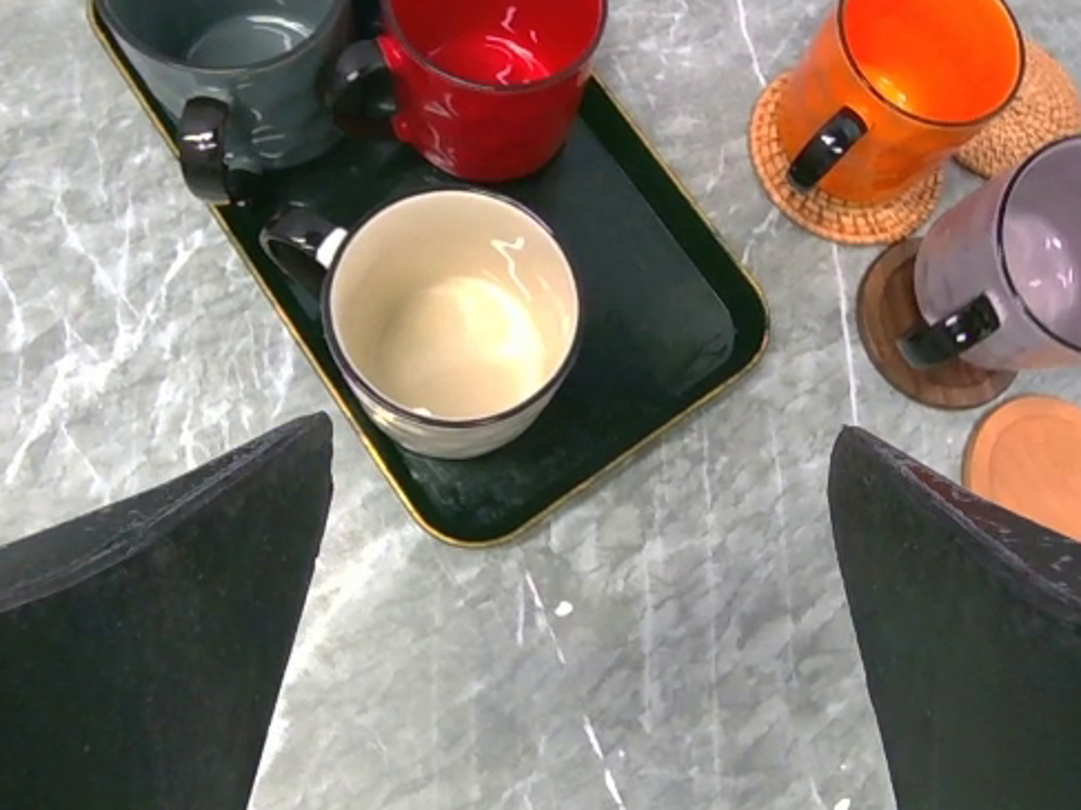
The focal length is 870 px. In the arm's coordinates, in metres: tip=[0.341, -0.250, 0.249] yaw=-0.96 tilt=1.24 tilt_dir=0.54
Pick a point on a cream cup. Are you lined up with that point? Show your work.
Cream cup: at (451, 309)
Going straight down, the gripper lands at: (486, 569)
Gap right in the picture ≈ -0.023 m
Gap up in the picture ≈ 0.105 m
Picture right, in the arm's axes = (cos(yaw), sin(yaw)) = (cos(-0.96), sin(-0.96)) = (0.574, -0.819)
Picture up, in the arm's axes = (-sin(yaw), cos(yaw)) = (0.819, 0.574)
Move = gap right × picture right + gap up × picture up = -0.023 × (0.574, -0.819) + 0.105 × (0.819, 0.574) = (0.073, 0.079) m
Target = tip + move = (0.341, -0.250) + (0.073, 0.079) = (0.414, -0.171) m
Distance to move = √(0.073² + 0.079²) = 0.108 m
Lined up (within 0.02 m)? 0.108 ≥ 0.02, so no
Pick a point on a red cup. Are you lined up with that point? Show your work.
Red cup: at (462, 83)
Going straight down, the gripper lands at: (486, 569)
Gap right in the picture ≈ -0.026 m
Gap up in the picture ≈ 0.167 m
Picture right, in the arm's axes = (cos(yaw), sin(yaw)) = (cos(-0.96), sin(-0.96)) = (0.574, -0.819)
Picture up, in the arm's axes = (-sin(yaw), cos(yaw)) = (0.819, 0.574)
Move = gap right × picture right + gap up × picture up = -0.026 × (0.574, -0.819) + 0.167 × (0.819, 0.574) = (0.122, 0.117) m
Target = tip + move = (0.341, -0.250) + (0.122, 0.117) = (0.463, -0.133) m
Distance to move = √(0.122² + 0.117²) = 0.169 m
Lined up (within 0.02 m)? 0.169 ≥ 0.02, so no
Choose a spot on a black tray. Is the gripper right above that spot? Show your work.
Black tray: at (673, 311)
Going straight down, the gripper lands at: (486, 569)
Gap right in the picture ≈ 0.080 m
Gap up in the picture ≈ 0.119 m
Picture right, in the arm's axes = (cos(yaw), sin(yaw)) = (cos(-0.96), sin(-0.96)) = (0.574, -0.819)
Picture up, in the arm's axes = (-sin(yaw), cos(yaw)) = (0.819, 0.574)
Move = gap right × picture right + gap up × picture up = 0.080 × (0.574, -0.819) + 0.119 × (0.819, 0.574) = (0.143, 0.003) m
Target = tip + move = (0.341, -0.250) + (0.143, 0.003) = (0.484, -0.247) m
Distance to move = √(0.143² + 0.003²) = 0.143 m
Lined up (within 0.02 m)? 0.143 ≥ 0.02, so no
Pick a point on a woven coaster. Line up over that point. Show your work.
Woven coaster: at (835, 220)
Going straight down, the gripper lands at: (486, 569)
Gap right in the picture ≈ 0.163 m
Gap up in the picture ≈ 0.173 m
Picture right, in the arm's axes = (cos(yaw), sin(yaw)) = (cos(-0.96), sin(-0.96)) = (0.574, -0.819)
Picture up, in the arm's axes = (-sin(yaw), cos(yaw)) = (0.819, 0.574)
Move = gap right × picture right + gap up × picture up = 0.163 × (0.574, -0.819) + 0.173 × (0.819, 0.574) = (0.235, -0.034) m
Target = tip + move = (0.341, -0.250) + (0.235, -0.034) = (0.576, -0.284) m
Distance to move = √(0.235² + (-0.034)²) = 0.237 m
Lined up before the move (within 0.02 m)? 0.237 ≥ 0.02, so no
